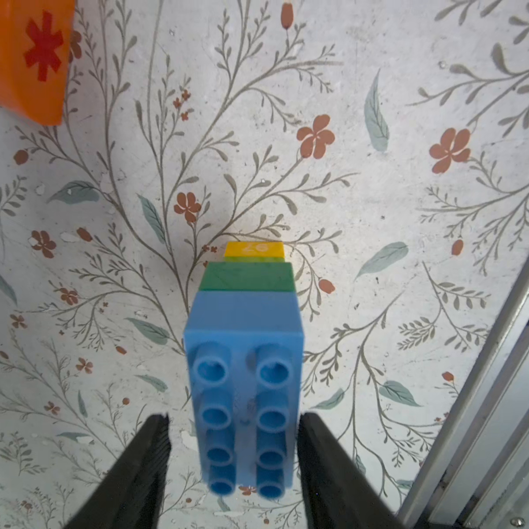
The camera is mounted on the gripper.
### Looking at the image, is the red asterisk at (47, 41) situated on the gripper's left or right?
(A) right
(B) left
B

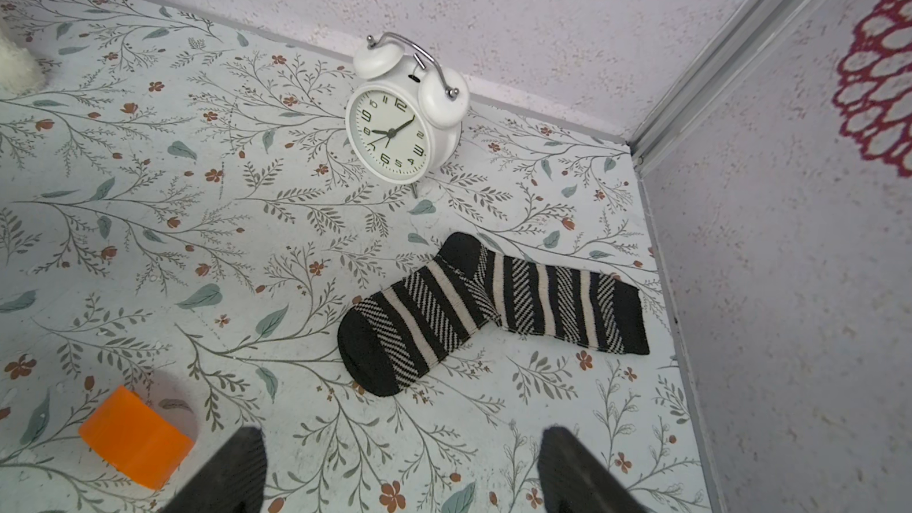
### Looking at the image, is the orange block at (126, 431) situated on the gripper's left or right?
(A) right
(B) left
B

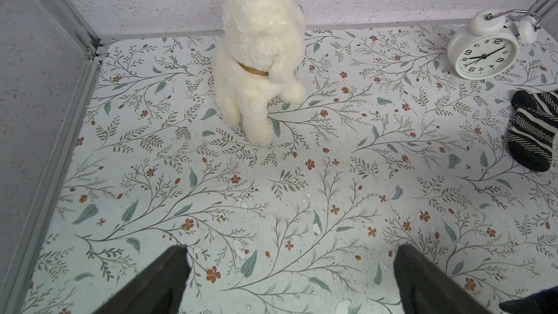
### Looking at the image, is the white plush dog at (259, 57) situated on the gripper's left or right?
(A) left
(B) right
A

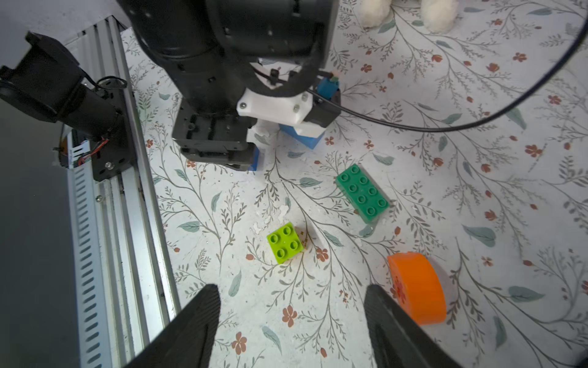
### Looking at the image, is the green brick at (364, 196) situated on the gripper's left or right?
(A) right
(B) left
A

